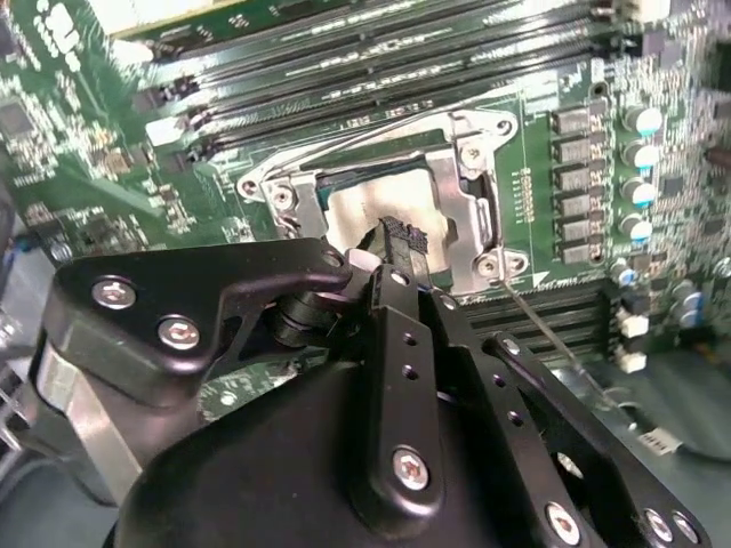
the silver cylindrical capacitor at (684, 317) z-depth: 18.6 cm
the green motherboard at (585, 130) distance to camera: 15.4 cm
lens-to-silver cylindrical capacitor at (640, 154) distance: 15.2 cm
